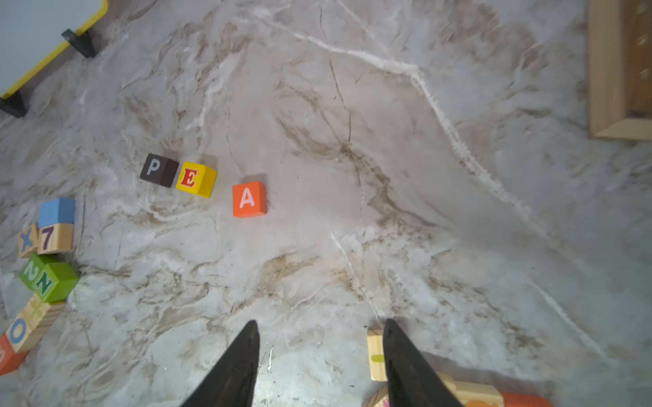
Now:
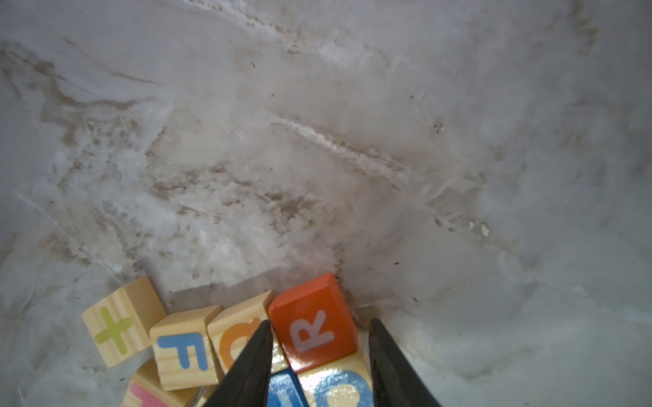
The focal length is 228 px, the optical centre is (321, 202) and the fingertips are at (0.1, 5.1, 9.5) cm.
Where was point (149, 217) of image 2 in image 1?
[417, 294]
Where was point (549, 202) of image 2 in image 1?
out of view
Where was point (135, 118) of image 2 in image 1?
[432, 234]
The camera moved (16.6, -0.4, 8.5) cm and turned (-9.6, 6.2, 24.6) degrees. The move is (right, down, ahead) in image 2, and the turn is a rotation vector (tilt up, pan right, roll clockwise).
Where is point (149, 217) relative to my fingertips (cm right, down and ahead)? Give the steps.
Match in image 1: (417, 294)
Lens distortion: small
With the camera's turn undone = (417, 294) rotated by (9.6, -6.2, -24.6) degrees = (406, 211)
Parallax in x = 406 - 149 = 257 px
Pixels from centre = 406 - 321 = 85 px
Depth = (focal length * move right - pixels from centre * move ahead) / parallax = (228 * 16.6 - 85 * 8.5) / 257 = (3784.8 - 722.5) / 257 = 3062.3 / 257 = 11.9 cm
Right of the camera = (x - centre x) * depth / focal length = (149 - 321) * 11.9 / 228 = -9.0 cm
Down from the camera = (y - centre y) * depth / focal length = (217 - 202) * 11.9 / 228 = 0.8 cm
Offset = (right, down, depth) - fingertips = (-9.0, 0.8, 11.9) - (0.1, 5.1, 9.5) = (-9.1, -4.3, 2.4) cm
Between the fingers? no
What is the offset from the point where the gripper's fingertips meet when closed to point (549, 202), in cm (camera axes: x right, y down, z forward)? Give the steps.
Match in image 1: out of view, so can't triangulate
Depth by eye ≈ 9.5 cm
Right of the camera = (x - centre x) * depth / focal length = (549 - 321) * 9.5 / 228 = 9.5 cm
Down from the camera = (y - centre y) * depth / focal length = (202 - 202) * 9.5 / 228 = 0.0 cm
Offset = (right, down, depth) - fingertips = (9.5, 0.0, 9.5) - (0.1, 5.1, 9.5) = (9.4, -5.1, 0.0) cm
Between the fingers? no
